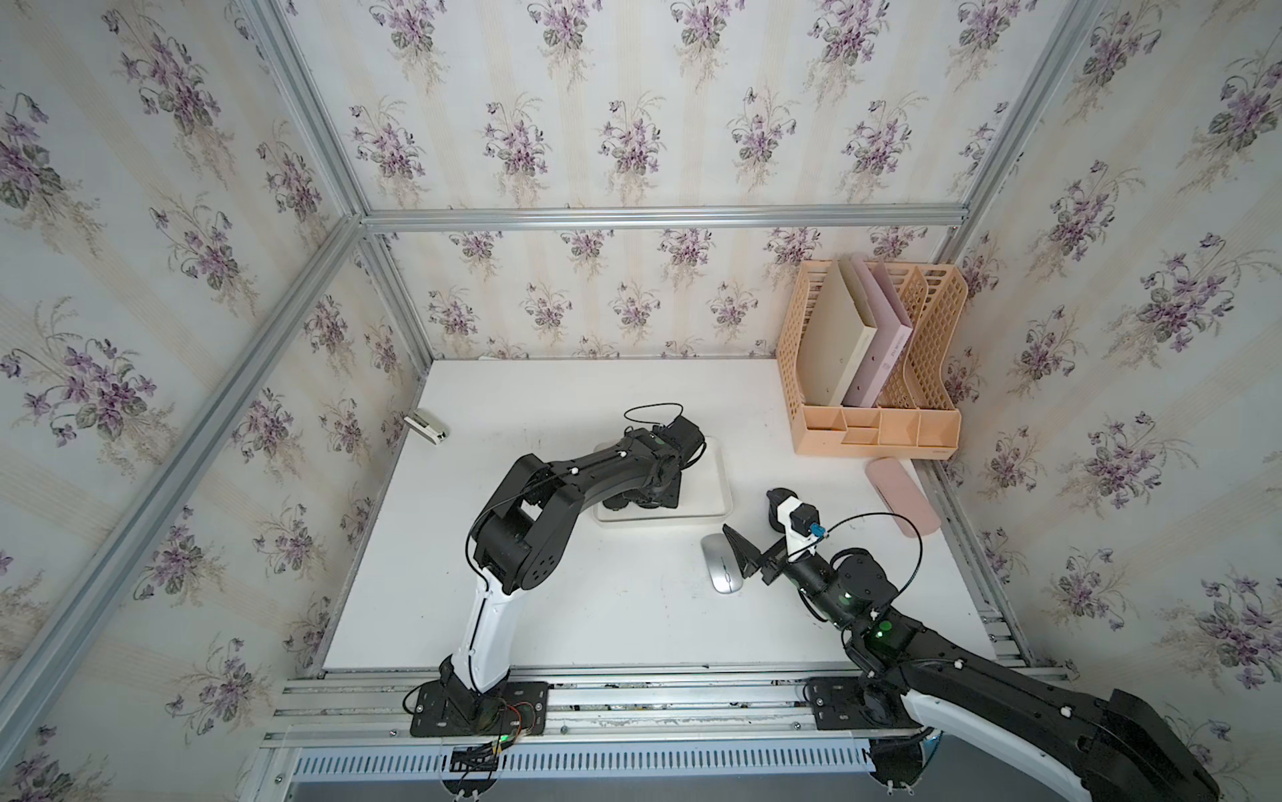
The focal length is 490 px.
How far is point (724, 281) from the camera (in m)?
1.120
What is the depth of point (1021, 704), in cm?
49.6
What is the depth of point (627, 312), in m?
1.178
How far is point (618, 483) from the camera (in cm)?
64.4
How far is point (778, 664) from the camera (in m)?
0.791
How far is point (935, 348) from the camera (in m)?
1.092
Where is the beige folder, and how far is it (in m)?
(835, 335), 1.018 m
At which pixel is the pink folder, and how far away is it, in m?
(891, 336), 0.882 m
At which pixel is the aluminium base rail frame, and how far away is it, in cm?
(733, 734), 72.6 cm
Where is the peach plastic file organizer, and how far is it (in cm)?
(915, 414), 101.5 cm
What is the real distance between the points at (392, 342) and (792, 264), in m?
0.923
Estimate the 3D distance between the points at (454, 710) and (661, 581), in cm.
37.1
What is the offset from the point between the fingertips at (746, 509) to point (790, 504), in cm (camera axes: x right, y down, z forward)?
3.8, -2.9, -10.3
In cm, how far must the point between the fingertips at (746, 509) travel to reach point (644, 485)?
18.1
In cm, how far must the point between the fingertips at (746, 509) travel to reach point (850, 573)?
19.2
